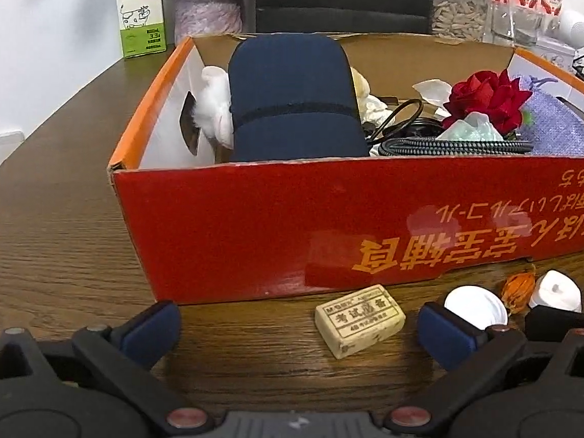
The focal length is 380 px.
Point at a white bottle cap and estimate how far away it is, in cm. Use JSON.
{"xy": [477, 305], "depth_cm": 15.2}
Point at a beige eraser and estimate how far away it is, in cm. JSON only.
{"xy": [360, 320], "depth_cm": 14.5}
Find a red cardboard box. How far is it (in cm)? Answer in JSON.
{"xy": [252, 223], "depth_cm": 13.4}
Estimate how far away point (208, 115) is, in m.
0.23
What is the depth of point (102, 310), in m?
0.16
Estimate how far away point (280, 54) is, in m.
0.21
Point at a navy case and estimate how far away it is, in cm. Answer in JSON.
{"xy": [296, 101], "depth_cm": 19.4}
